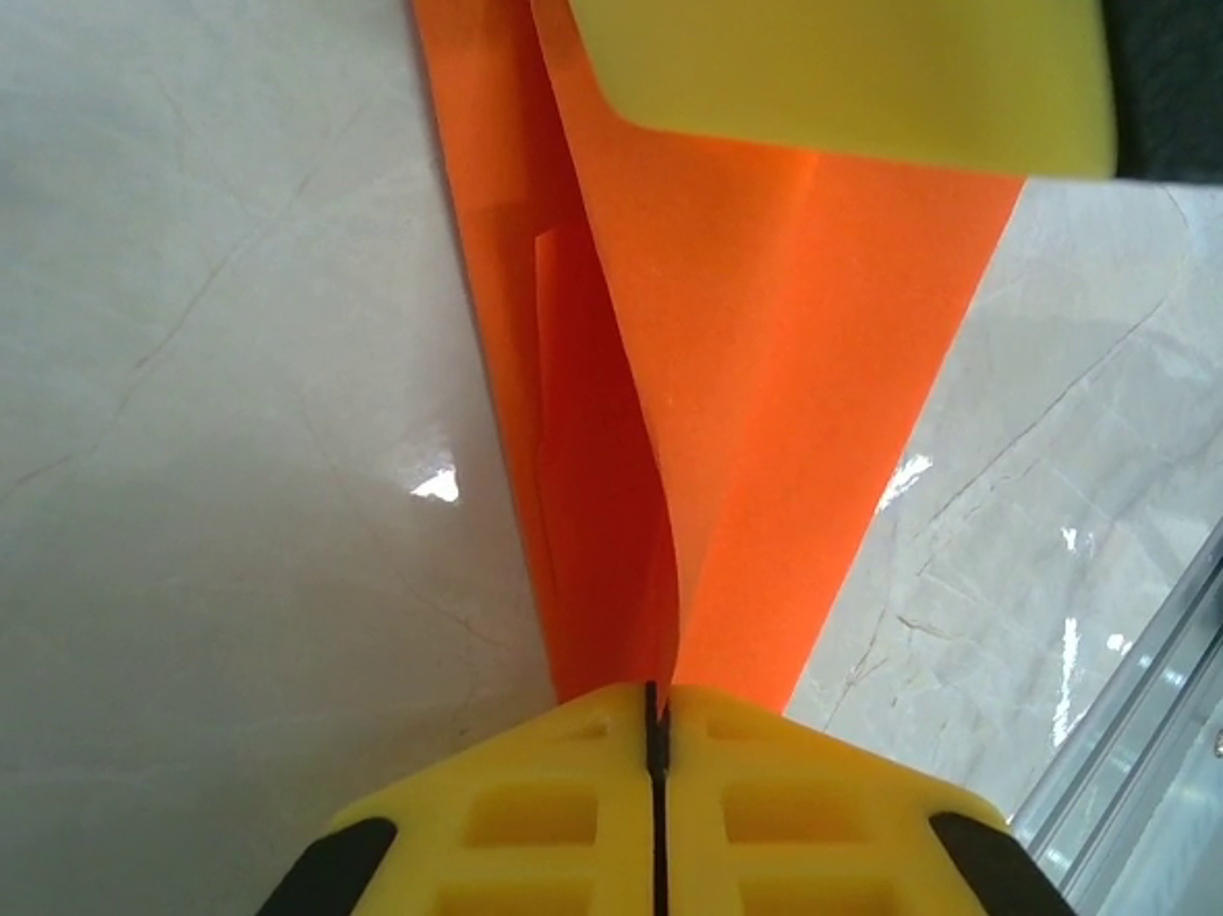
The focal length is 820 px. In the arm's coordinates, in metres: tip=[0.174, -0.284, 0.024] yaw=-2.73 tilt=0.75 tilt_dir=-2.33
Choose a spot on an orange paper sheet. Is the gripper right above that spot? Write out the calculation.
Orange paper sheet: pixel (720, 320)
Going straight down, the gripper lands at: (606, 696)
Offset right in the image ≈ 0.011 m
Offset up in the image ≈ 0.045 m
Image right, in the arm's axes = (cos(yaw), sin(yaw)) = (cos(-2.73), sin(-2.73)) = (-0.916, -0.400)
Image up, in the arm's axes = (-sin(yaw), cos(yaw)) = (0.400, -0.916)
Move = offset right * image right + offset up * image up = 0.011 * (-0.916, -0.400) + 0.045 * (0.400, -0.916) = (0.008, -0.046) m
Target = tip + move = (0.174, -0.284) + (0.008, -0.046) = (0.182, -0.330) m
Distance to move = sqrt(0.008^2 + (-0.046)^2) = 0.047 m
Lined up (within 0.02 m)? 0.047 >= 0.02, so no
